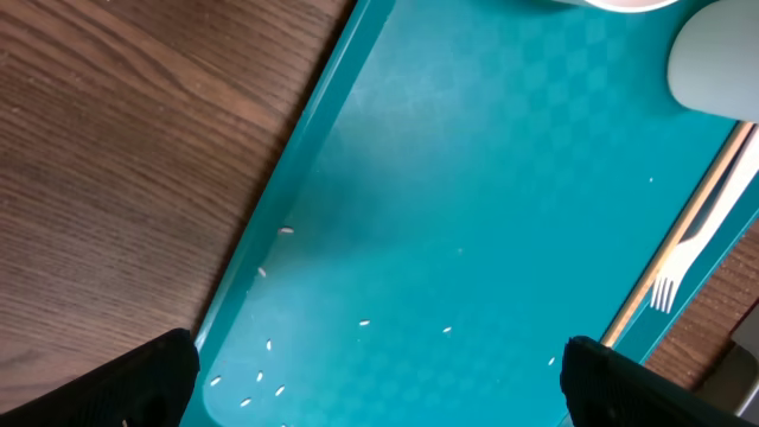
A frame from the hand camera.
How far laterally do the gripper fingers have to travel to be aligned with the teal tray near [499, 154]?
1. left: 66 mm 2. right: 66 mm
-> 2. right: 66 mm
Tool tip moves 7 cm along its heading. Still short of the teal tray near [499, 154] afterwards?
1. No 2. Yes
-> 2. Yes
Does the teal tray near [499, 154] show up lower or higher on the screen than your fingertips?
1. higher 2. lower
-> 1. higher
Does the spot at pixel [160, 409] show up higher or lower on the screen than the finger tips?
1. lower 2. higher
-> 1. lower
